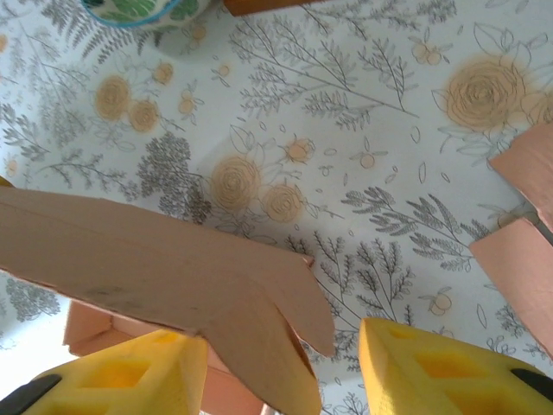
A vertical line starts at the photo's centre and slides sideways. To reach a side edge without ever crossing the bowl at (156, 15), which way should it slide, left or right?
Right

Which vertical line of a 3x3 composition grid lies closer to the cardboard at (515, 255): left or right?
Right

